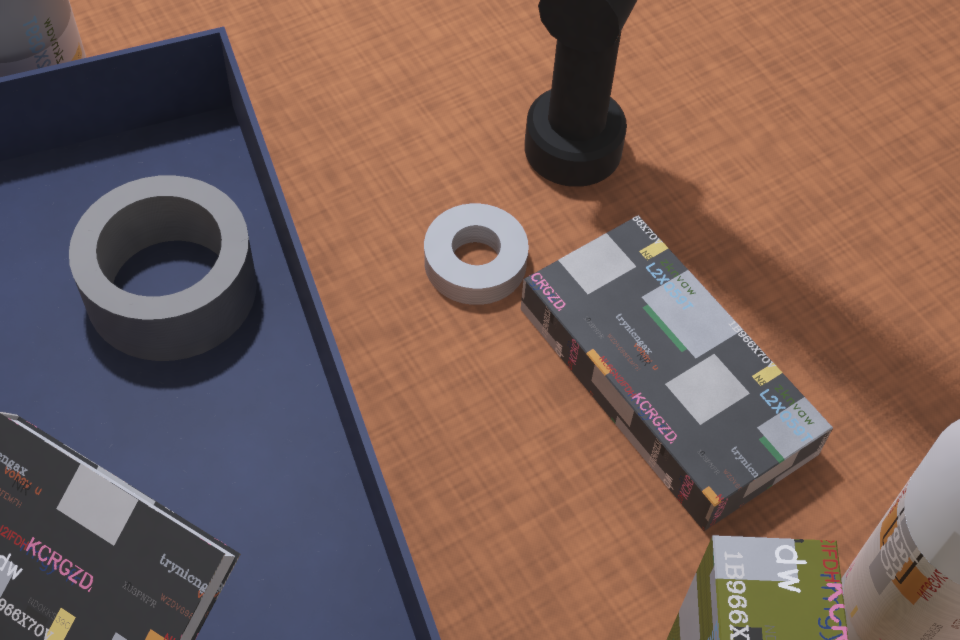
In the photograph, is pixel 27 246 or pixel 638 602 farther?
pixel 27 246

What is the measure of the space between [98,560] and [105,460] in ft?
0.65

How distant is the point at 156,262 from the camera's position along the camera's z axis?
0.88 m

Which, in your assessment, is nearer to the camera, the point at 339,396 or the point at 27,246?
the point at 339,396

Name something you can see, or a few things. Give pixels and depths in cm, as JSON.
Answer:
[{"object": "box", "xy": [673, 371], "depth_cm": 80.9}]

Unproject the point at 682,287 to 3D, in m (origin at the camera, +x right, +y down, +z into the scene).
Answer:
(0.126, -0.020, 0.842)

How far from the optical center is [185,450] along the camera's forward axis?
807 millimetres

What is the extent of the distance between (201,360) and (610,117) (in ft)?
1.04

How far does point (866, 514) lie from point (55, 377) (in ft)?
1.63

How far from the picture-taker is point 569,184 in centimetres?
92.1

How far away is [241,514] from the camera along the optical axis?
0.79m

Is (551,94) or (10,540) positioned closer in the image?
(10,540)

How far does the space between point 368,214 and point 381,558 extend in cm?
24.8

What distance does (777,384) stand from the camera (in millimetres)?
806

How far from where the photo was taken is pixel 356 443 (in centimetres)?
76.7

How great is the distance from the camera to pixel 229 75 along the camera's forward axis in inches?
35.79

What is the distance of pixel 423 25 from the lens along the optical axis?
1.00 meters

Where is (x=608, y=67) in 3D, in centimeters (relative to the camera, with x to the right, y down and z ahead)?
(8.1, -15.9, 85.1)
